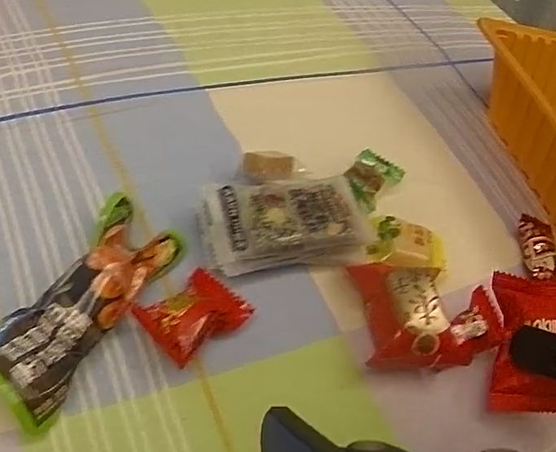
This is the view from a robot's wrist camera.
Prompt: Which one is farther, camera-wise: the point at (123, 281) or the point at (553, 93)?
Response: The point at (553, 93)

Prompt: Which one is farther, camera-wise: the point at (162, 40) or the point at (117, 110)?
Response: The point at (162, 40)

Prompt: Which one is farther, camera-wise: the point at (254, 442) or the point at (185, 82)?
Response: The point at (185, 82)

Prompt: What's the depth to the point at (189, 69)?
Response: About 37.5 centimeters

